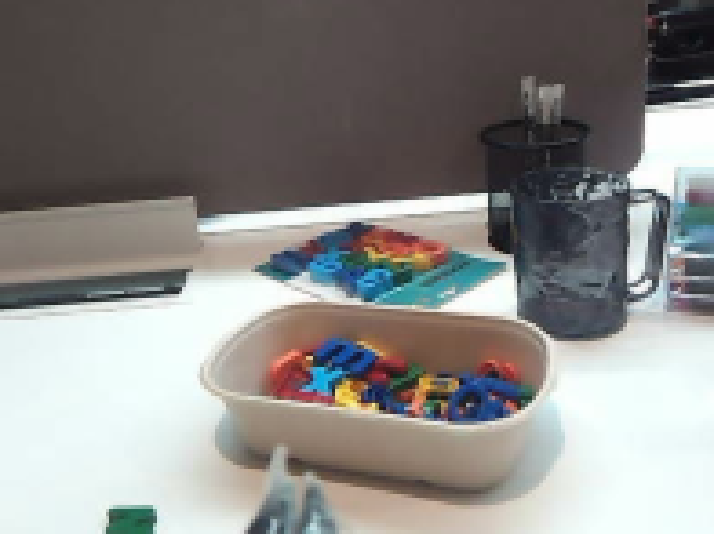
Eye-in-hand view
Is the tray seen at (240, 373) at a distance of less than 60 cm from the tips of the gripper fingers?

Yes

